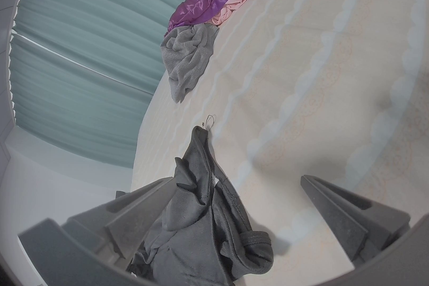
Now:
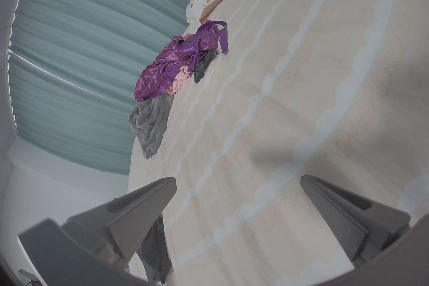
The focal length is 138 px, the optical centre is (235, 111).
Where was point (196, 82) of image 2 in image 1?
out of view
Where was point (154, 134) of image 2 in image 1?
[198, 56]
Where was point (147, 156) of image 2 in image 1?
[179, 95]
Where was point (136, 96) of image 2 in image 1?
[175, 21]
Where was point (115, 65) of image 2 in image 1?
[125, 43]
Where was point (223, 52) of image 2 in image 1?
out of view
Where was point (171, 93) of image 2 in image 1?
[216, 23]
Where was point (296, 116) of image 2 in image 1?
out of view
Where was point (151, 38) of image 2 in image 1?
[165, 15]
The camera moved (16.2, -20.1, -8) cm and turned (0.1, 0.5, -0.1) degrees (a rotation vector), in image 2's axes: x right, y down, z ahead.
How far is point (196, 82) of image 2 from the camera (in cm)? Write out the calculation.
Same point in image 1: out of view, so can't triangulate
Depth by eye: about 31.8 cm
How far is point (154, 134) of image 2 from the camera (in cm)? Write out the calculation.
Same point in image 1: (198, 56)
Lens distortion: too large to triangulate
Depth by eye: about 38.7 cm
